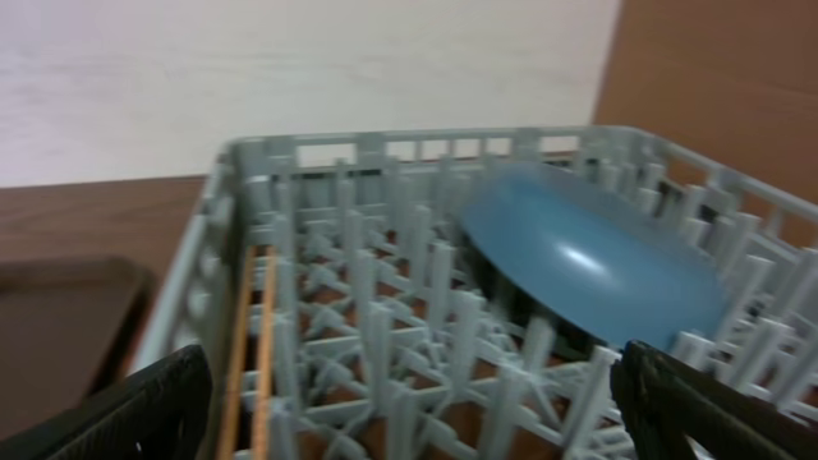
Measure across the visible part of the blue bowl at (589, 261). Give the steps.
True span ≈ 16.4 cm
Opposite edges: (478, 184), (705, 331)
Span in the image = √((705 − 478)² + (331 − 184)²) = 270 px
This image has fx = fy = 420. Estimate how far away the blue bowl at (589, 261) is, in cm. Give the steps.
Depth = focal length × true span / span in the image = 420 × 16.4 / 270 = 25.5 cm
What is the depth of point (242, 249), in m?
0.39
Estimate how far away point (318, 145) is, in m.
0.43
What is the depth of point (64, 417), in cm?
6.4
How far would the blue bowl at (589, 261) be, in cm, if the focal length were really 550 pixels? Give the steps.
Depth = focal length × true span / span in the image = 550 × 16.4 / 270 = 33.4 cm
